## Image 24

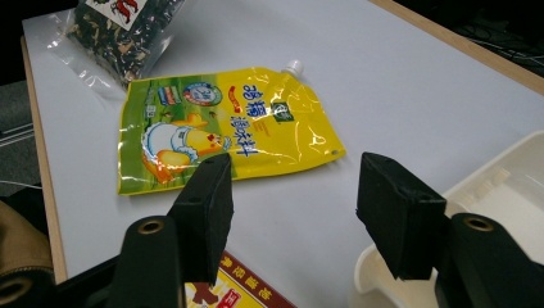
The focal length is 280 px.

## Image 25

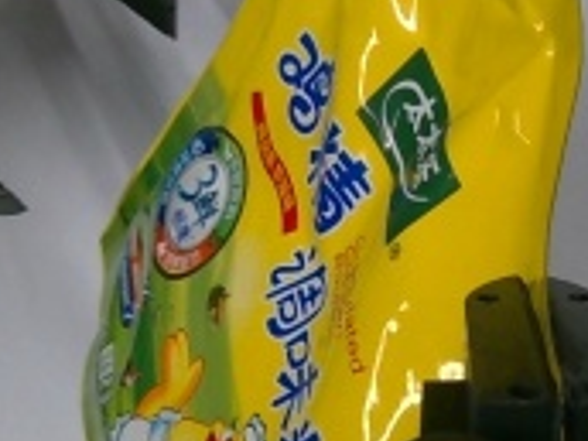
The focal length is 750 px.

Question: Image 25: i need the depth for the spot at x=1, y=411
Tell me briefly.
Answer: Looks like 28.6 cm.

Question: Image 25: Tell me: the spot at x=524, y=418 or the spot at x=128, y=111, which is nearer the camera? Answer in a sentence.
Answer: That's the spot at x=524, y=418.

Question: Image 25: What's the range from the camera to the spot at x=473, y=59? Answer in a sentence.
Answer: It's 12.1 cm away.

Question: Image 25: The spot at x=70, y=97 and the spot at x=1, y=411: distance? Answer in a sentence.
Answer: My estimate is 12.0 cm.

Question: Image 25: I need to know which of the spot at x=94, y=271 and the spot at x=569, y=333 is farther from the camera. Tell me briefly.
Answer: Farther: the spot at x=94, y=271

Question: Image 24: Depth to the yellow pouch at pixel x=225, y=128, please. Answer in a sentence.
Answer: The yellow pouch at pixel x=225, y=128 sits about 27.3 cm away.

